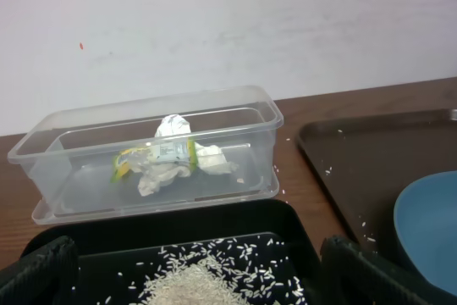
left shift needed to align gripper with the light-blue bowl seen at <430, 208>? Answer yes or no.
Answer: no
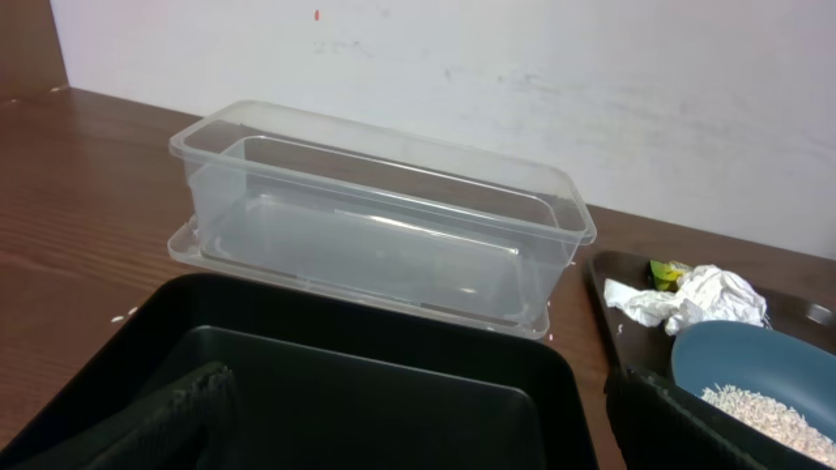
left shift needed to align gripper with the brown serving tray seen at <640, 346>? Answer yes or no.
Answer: no
